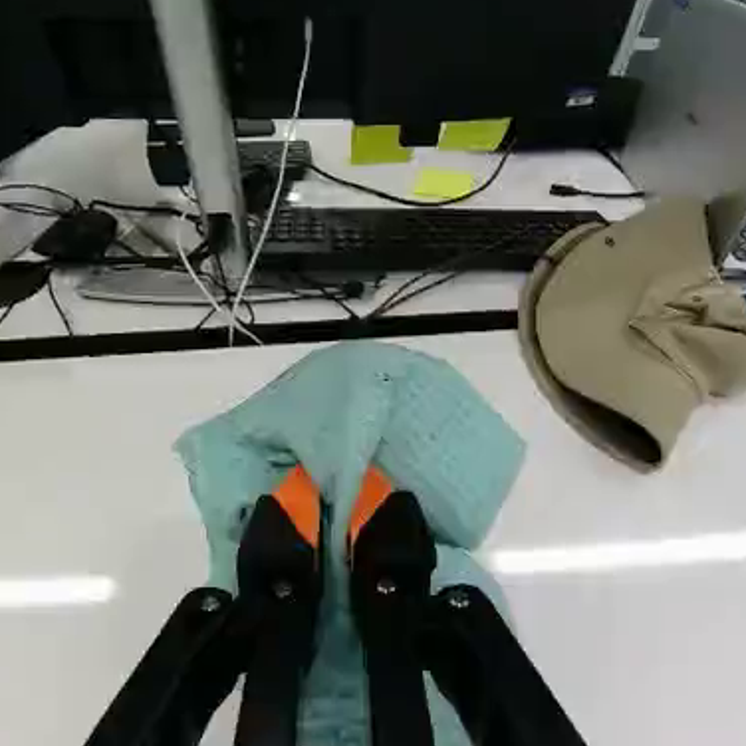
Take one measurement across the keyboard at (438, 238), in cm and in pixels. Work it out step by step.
Actual size: about 32.7 cm
Opposite edges: (268, 238), (556, 238)
Apparent size = 556 - 268 = 288 px
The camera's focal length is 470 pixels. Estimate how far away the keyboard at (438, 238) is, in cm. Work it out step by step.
Distance from the camera = focal length * actual size / apparent size = 470 * 32.7 / 288 = 53.4 cm
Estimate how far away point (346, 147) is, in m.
0.770
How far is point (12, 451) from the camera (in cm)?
38.0
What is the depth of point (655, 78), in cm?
61.5
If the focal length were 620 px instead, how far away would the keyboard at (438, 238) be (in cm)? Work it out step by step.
Distance from the camera = focal length * actual size / apparent size = 620 * 32.7 / 288 = 70.4 cm
